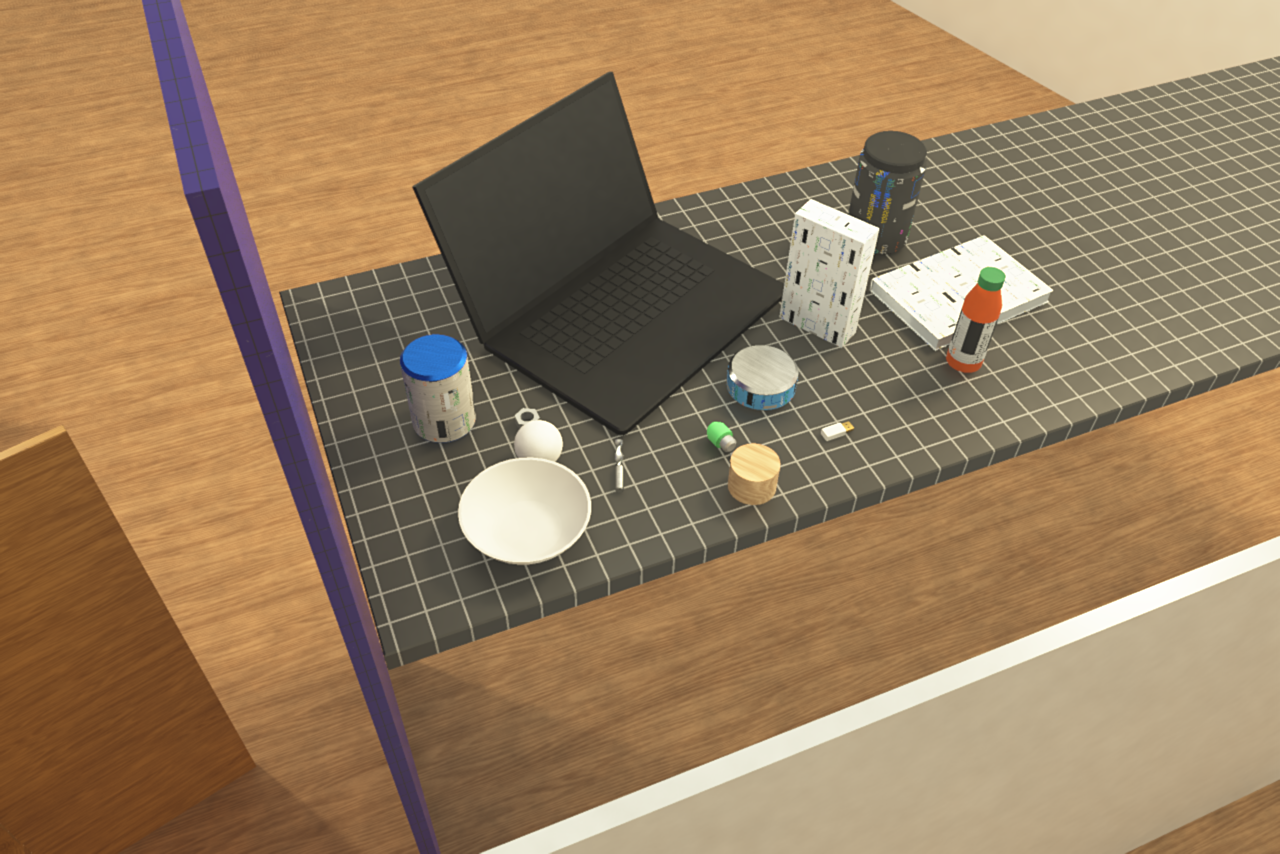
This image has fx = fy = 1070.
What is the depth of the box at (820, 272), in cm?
133.8
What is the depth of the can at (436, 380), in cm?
123.8
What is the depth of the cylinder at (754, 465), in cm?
121.3
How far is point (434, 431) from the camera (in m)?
1.224
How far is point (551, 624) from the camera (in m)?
2.144
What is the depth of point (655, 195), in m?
3.131
